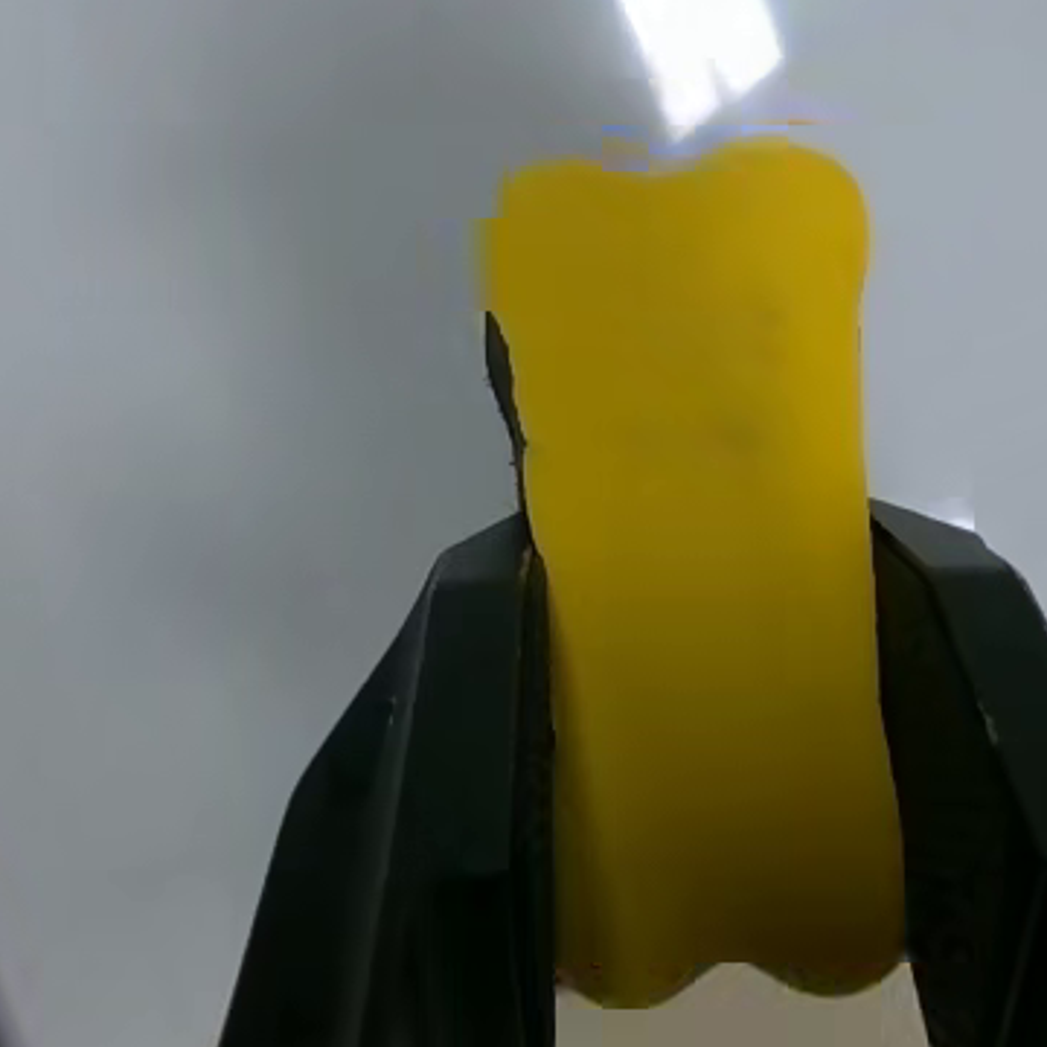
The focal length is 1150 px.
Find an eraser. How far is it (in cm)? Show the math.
Location: (687, 682)
Edges: (668, 171), (724, 960)
Apparent span = √((724 - 668)² + (960 - 171)²) = 791 px
Physical span ≈ 5.7 cm
Distance from the camera = focal length × physical span / apparent span = 1150 × 5.7 / 791 = 8.3 cm
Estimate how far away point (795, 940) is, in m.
0.078
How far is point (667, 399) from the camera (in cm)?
8.4
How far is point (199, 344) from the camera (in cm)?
14.4
